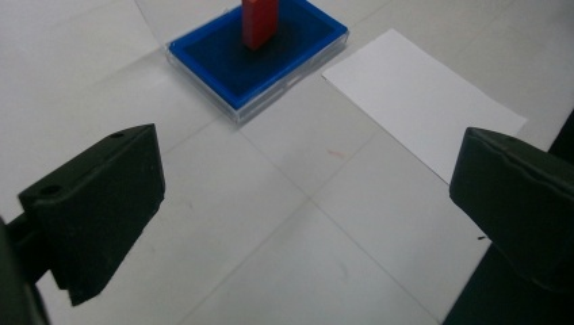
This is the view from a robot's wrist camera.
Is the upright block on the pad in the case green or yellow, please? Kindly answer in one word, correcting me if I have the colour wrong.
Red
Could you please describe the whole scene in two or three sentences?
Two dark gripper fingers reach in from the left and right over a pale surface marked with thin lines. Near the top, a red block stands on a blue pad in a clear-edged case, and a blank white sheet lies to the right of it.
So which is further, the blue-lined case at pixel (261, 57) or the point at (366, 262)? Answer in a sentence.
The blue-lined case at pixel (261, 57) lies farther out.
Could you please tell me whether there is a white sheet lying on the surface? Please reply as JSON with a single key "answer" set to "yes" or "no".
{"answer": "yes"}
